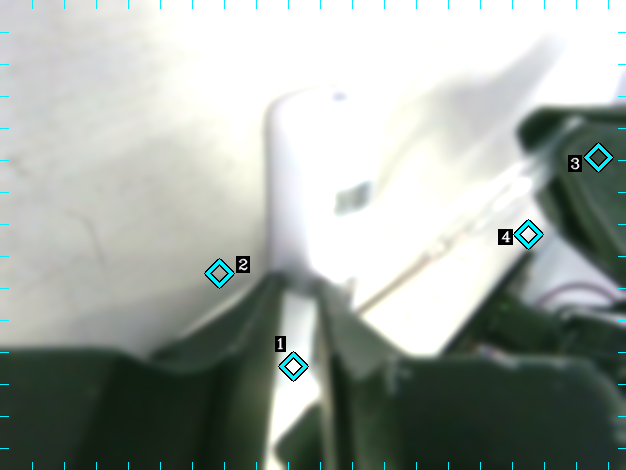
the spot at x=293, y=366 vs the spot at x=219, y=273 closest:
the spot at x=219, y=273
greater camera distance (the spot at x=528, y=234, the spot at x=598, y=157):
the spot at x=528, y=234
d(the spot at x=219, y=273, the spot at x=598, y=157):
5.4 inches
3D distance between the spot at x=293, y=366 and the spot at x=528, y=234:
14.6 inches
